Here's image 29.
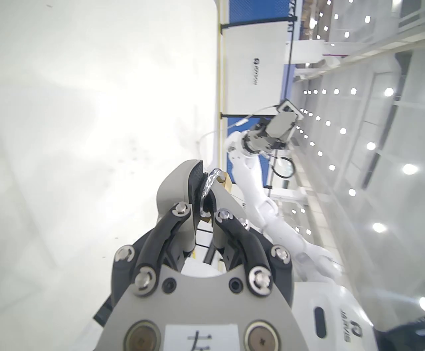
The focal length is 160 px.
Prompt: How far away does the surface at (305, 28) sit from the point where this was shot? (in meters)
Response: Maybe 6.626 meters.

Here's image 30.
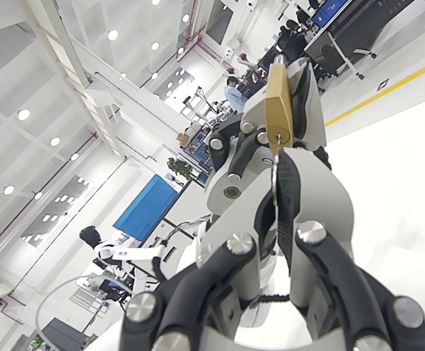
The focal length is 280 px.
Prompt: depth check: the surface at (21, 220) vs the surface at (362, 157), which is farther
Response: The surface at (21, 220).

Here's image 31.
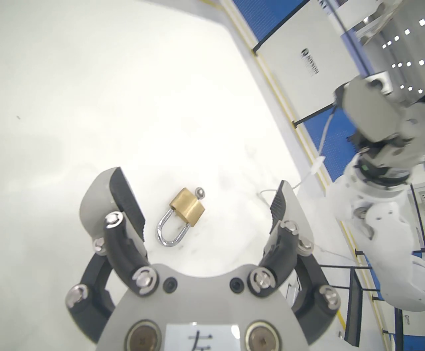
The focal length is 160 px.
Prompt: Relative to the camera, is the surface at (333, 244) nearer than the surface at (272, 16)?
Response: nope

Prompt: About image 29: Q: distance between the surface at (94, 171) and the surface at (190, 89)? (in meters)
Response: Somewhere around 0.338 meters.

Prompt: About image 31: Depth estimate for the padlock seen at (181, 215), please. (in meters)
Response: I'd say 0.211 meters.

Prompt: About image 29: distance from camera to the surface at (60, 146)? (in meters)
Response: 0.163 meters from the camera.

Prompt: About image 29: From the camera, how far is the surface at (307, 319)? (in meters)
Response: I'd estimate 0.361 meters.

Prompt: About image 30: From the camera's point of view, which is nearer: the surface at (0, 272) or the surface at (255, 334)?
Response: The surface at (255, 334) is the nearer one.

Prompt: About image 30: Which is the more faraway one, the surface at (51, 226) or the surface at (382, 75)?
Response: The surface at (51, 226) is further.

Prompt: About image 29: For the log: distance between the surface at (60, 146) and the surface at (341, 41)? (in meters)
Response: They're about 10.342 meters apart.

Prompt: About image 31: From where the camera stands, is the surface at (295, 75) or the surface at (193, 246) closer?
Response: the surface at (193, 246)

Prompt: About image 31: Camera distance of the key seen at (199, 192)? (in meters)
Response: About 0.247 meters from the camera.

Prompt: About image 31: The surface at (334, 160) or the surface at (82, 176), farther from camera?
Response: The surface at (334, 160) is further.

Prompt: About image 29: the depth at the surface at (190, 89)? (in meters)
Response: Around 0.432 meters.

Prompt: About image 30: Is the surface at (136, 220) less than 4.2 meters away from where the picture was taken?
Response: yep

